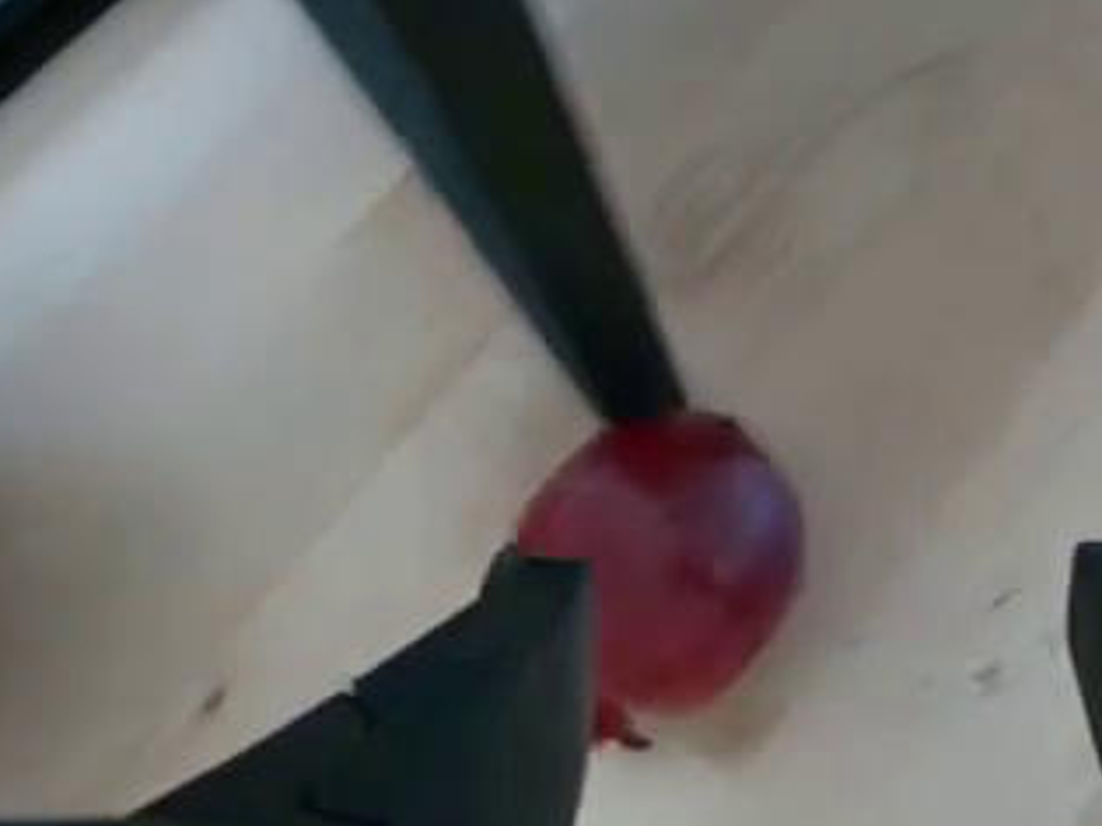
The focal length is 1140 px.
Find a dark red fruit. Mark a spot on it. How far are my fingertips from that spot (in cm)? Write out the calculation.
Where the fingertips would meet: pixel (828, 584), depth ≈ 11.0 cm
Dark red fruit: pixel (669, 502), depth ≈ 16.9 cm
Ahead = object depth - fingertip depth = 16.9 - 11.0 = 5.9 cm
Right of the fingertips ≈ -1.8 cm
Down from the fingertips ≈ -0.2 cm
Total distance = √(ahead² + right² + down²) = √(5.9² + (-1.8)² + (-0.2)²) = 6.2 cm
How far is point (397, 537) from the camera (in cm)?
22.0
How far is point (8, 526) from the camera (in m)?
0.236
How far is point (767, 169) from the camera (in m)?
0.245
